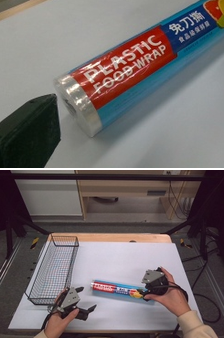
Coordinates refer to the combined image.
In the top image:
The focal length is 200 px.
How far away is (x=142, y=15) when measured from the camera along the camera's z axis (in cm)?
34.6

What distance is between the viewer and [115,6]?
1.261 feet

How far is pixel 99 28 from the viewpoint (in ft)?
1.086

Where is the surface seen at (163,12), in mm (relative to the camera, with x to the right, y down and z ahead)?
(91, -127, 346)

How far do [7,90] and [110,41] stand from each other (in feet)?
0.495

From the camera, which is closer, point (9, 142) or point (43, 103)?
point (9, 142)

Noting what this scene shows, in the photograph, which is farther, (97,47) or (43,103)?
(97,47)

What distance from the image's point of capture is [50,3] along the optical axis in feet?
1.430

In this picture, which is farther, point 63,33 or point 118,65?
point 63,33

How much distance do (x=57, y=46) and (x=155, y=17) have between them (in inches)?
6.59

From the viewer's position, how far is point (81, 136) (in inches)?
7.50

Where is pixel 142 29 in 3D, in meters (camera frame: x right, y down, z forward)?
(0.048, -0.086, 0.313)

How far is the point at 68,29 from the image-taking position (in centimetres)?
34.2

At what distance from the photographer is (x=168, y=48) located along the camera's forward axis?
0.189 metres

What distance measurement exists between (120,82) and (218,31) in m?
0.140

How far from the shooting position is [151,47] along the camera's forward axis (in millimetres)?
185
